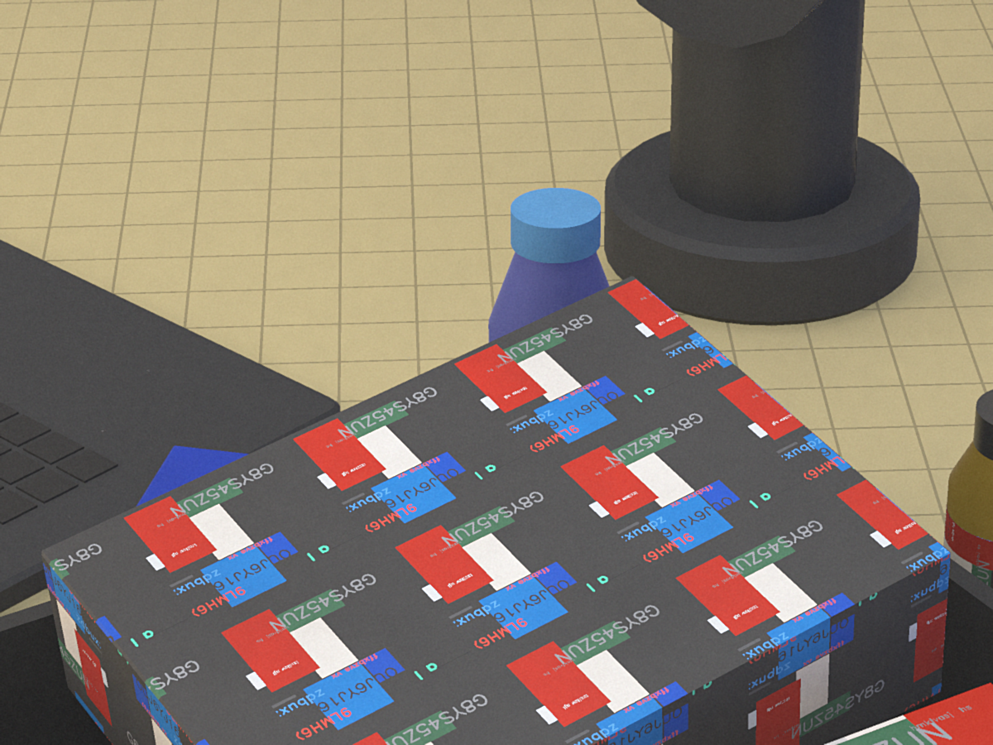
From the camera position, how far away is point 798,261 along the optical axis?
1220 millimetres

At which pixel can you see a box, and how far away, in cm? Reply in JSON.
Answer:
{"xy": [515, 565], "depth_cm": 87.5}

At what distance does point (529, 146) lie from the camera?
138.8 centimetres

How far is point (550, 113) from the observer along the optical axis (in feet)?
4.651

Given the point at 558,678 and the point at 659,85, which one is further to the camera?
the point at 659,85

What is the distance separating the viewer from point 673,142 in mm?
1262

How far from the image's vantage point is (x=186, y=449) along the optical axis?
3.491ft

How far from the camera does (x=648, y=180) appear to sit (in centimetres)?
127.6

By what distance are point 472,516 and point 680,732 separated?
0.094m

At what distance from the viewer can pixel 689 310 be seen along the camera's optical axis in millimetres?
1240

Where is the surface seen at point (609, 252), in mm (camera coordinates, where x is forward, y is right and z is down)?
(1275, 47, -50)

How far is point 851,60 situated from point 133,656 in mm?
488

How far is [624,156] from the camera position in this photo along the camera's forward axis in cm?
129.7

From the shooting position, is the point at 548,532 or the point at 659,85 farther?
the point at 659,85

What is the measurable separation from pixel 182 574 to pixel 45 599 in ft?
0.672

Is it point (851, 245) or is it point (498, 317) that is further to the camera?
point (851, 245)

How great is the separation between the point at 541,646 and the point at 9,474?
0.332 m

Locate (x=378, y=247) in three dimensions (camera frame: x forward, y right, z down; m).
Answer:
(1.301, -0.050, -0.053)
